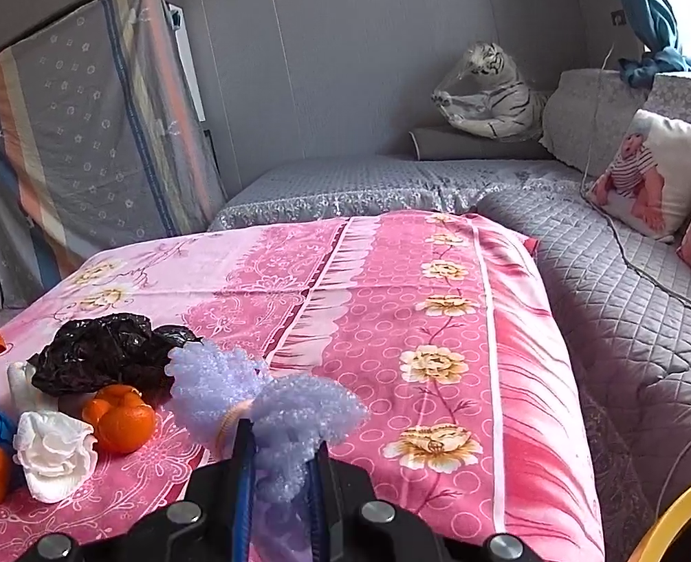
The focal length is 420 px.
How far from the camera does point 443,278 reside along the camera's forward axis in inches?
17.03

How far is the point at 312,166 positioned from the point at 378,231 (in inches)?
63.79

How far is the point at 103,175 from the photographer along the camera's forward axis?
6.080ft

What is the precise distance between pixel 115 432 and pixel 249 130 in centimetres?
228.5

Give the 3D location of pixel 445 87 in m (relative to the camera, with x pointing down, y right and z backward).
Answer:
(-0.958, 0.520, -1.903)

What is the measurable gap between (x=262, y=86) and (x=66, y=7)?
120.8 cm

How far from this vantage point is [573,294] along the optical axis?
68.4cm

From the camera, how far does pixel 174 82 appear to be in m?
1.753

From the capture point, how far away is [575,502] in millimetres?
205

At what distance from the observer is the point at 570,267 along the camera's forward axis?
74.5cm

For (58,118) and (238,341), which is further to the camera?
(58,118)

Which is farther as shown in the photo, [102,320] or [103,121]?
[103,121]

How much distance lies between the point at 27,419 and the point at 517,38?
2.606 meters

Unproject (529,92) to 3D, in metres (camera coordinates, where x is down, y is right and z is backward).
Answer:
(-0.987, 0.983, -1.907)

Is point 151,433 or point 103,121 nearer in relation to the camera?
point 151,433

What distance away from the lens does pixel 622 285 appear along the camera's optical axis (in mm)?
661

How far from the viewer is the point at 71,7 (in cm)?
150.2

